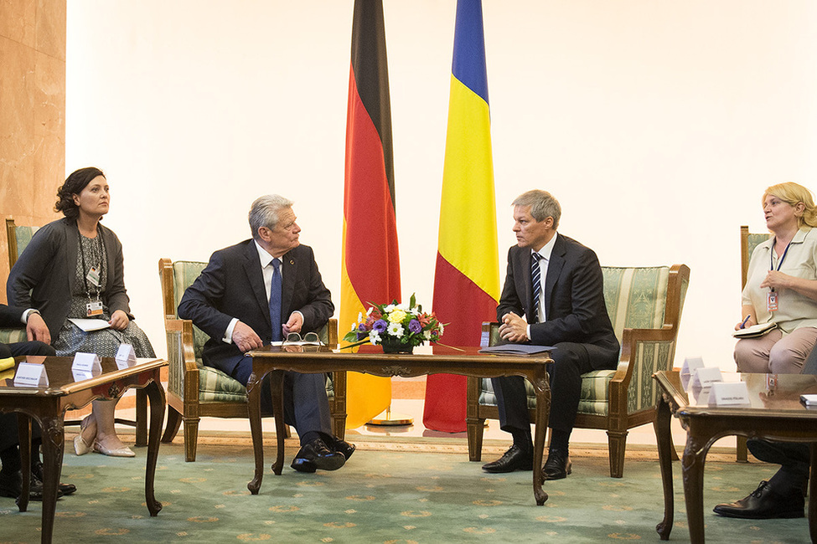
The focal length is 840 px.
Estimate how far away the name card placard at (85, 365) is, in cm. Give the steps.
Edge pixels: (71, 366), (101, 366)
True size ≈ 8.8 cm
Size in pixels = 101 − 71 = 30 px
Depth = focal length × true size ÷ size in pixels = 840 × 8.8 ÷ 30 = 246.4 cm
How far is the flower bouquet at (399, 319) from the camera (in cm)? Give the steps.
Edge pixels: (343, 347), (445, 326)
True size ≈ 39.1 cm
Size in pixels = √((445 − 343)² + (347 − 326)²) = 104 px
Depth = focal length × true size ÷ size in pixels = 840 × 39.1 ÷ 104 = 315.8 cm
